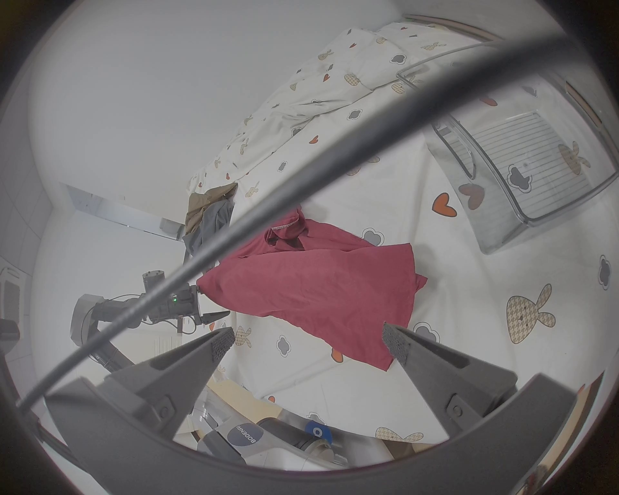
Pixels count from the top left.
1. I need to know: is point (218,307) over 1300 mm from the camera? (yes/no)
No.
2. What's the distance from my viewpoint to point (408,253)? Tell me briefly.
Looks like 184 mm.
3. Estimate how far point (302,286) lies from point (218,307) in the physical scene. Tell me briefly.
Approximately 509 mm.
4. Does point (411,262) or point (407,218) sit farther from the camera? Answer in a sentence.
Point (407,218) is further.
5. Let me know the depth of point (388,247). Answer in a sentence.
It's roughly 199 mm from the lens.
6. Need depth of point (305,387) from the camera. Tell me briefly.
Approximately 273 mm.
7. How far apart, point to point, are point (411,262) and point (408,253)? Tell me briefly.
11 mm or so.
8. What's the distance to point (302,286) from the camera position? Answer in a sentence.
The camera is 247 mm from point (302,286).
